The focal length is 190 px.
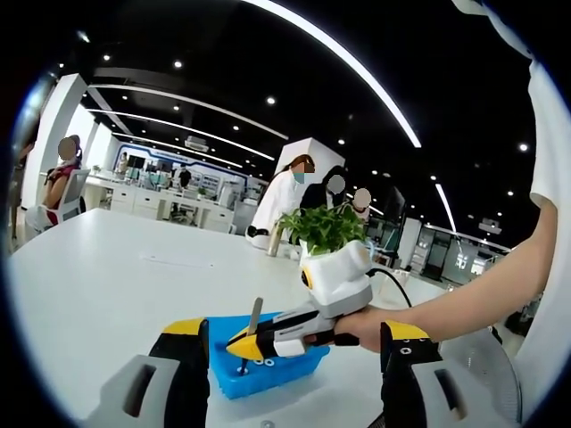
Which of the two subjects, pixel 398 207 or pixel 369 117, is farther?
pixel 369 117

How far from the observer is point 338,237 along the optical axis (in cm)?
75.6

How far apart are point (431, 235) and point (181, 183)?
691.7cm

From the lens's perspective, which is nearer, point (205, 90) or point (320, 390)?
point (320, 390)

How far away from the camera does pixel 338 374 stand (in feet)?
0.802

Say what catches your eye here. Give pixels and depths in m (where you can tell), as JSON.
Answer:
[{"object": "tweezers", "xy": [254, 316], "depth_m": 0.204}, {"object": "potted plant", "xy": [323, 230], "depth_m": 0.728}, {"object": "small washer", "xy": [264, 424]}]

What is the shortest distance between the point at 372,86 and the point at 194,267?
6.691ft

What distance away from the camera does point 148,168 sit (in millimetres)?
3690

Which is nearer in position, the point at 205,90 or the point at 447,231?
the point at 205,90

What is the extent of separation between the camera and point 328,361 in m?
0.276

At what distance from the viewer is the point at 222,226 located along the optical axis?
2.574 m

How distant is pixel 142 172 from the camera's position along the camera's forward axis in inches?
135.08

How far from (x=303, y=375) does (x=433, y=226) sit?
5695 mm

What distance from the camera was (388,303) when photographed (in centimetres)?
64.3

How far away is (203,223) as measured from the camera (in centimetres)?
263.1

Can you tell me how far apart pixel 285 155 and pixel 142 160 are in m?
3.564

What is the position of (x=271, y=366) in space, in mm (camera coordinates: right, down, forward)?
(-38, 207, 232)

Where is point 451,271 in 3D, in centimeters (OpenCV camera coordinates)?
(428.8, 110.5, 378.8)
